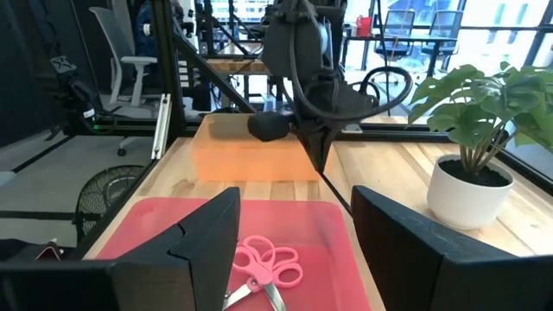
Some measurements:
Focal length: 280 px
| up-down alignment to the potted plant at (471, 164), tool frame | 9.5 cm down |
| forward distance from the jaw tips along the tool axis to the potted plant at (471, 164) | 26.1 cm |
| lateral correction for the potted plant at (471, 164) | 26.1 cm to the right |
